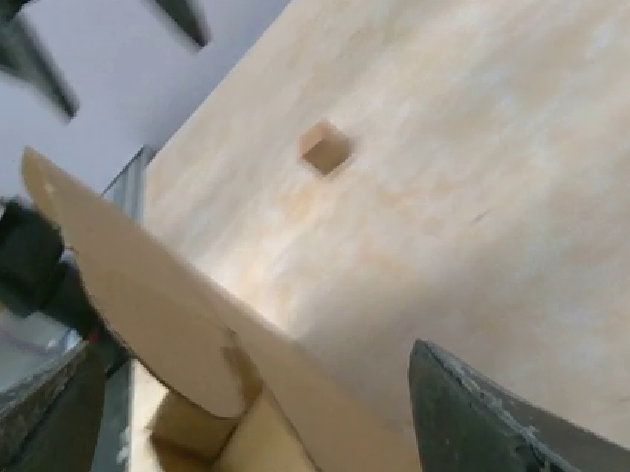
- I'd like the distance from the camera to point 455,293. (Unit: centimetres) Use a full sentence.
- In camera coordinates, point 455,293 has a depth of 32.3 centimetres.
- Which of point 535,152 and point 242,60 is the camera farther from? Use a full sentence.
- Ranking point 535,152 and point 242,60 by depth, the farther comes out as point 242,60.
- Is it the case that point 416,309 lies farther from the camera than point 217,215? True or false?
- false
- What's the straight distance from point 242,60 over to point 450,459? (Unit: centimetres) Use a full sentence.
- distance from point 242,60 to point 450,459 is roughly 70.8 centimetres
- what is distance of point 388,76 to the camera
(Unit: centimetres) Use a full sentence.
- In this image, the depth of point 388,76 is roughly 48.9 centimetres.
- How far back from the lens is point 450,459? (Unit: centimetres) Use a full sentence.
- The distance from the camera to point 450,459 is 11.7 centimetres.
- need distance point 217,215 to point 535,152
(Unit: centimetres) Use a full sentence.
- As the crow flies, point 217,215 to point 535,152 is 32.1 centimetres.
